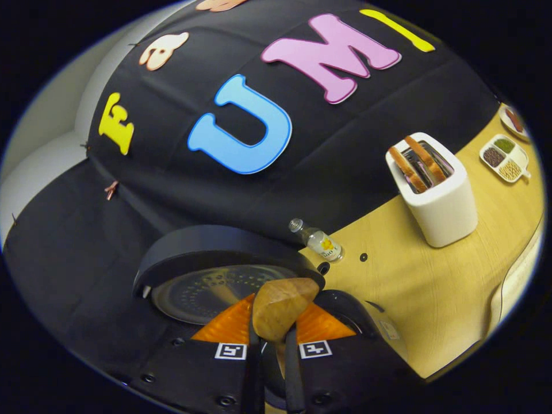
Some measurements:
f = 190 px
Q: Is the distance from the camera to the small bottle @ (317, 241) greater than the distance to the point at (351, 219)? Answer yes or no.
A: No.
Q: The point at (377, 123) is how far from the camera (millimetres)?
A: 407 millimetres.
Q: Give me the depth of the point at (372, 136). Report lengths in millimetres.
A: 433 millimetres.
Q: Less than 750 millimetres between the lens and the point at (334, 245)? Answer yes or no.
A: Yes.
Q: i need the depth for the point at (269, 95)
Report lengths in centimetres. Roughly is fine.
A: 42 centimetres.
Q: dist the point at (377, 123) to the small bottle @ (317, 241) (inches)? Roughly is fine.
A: 16 inches.
